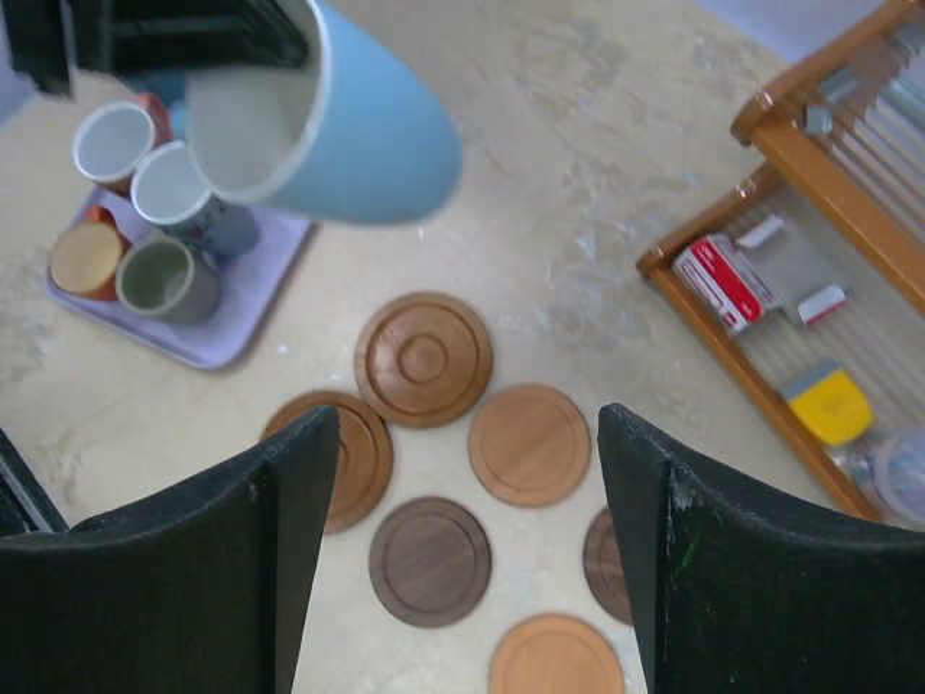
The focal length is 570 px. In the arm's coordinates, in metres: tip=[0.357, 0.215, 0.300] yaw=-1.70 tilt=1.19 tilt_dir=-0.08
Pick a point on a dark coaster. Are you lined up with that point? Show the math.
Dark coaster: at (428, 553)
Spot straight below the gripper: (522, 485)
Offset right in the picture ≈ -0.069 m
Offset up in the picture ≈ -0.047 m
Picture right, in the arm's axes = (cos(yaw), sin(yaw)) = (cos(-1.70), sin(-1.70)) = (-0.129, -0.992)
Picture up, in the arm's axes = (-sin(yaw), cos(yaw)) = (0.992, -0.129)
Move = offset right × picture right + offset up × picture up = -0.069 × (-0.129, -0.992) + (-0.047) × (0.992, -0.129) = (-0.038, 0.075) m
Goal = tip + move = (0.357, 0.215) + (-0.038, 0.075) = (0.319, 0.290) m
Distance to move = √((-0.038)² + 0.075²) = 0.084 m
Lined up (within 0.02 m)? 0.084 ≥ 0.02, so no
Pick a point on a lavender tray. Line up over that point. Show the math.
Lavender tray: at (252, 275)
Spot straight below the gripper: (522, 485)
Offset right in the picture ≈ -0.228 m
Offset up in the picture ≈ 0.181 m
Picture right, in the arm's axes = (cos(yaw), sin(yaw)) = (cos(-1.70), sin(-1.70)) = (-0.129, -0.992)
Picture up, in the arm's axes = (-sin(yaw), cos(yaw)) = (0.992, -0.129)
Move = offset right × picture right + offset up × picture up = -0.228 × (-0.129, -0.992) + 0.181 × (0.992, -0.129) = (0.209, 0.203) m
Goal = tip + move = (0.357, 0.215) + (0.209, 0.203) = (0.566, 0.418) m
Distance to move = √(0.209² + 0.203²) = 0.291 m
Already lined up (within 0.02 m)? 0.291 ≥ 0.02, so no
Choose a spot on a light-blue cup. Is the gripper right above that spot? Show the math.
Light-blue cup: at (341, 138)
Spot straight below the gripper: (522, 485)
Offset right in the picture ≈ -0.047 m
Offset up in the picture ≈ 0.104 m
Picture right, in the arm's axes = (cos(yaw), sin(yaw)) = (cos(-1.70), sin(-1.70)) = (-0.129, -0.992)
Picture up, in the arm's axes = (-sin(yaw), cos(yaw)) = (0.992, -0.129)
Move = offset right × picture right + offset up × picture up = -0.047 × (-0.129, -0.992) + 0.104 × (0.992, -0.129) = (0.109, 0.033) m
Goal = tip + move = (0.357, 0.215) + (0.109, 0.033) = (0.466, 0.248) m
Distance to move = √(0.109² + 0.033²) = 0.114 m
Lined up (within 0.02 m)? 0.114 ≥ 0.02, so no
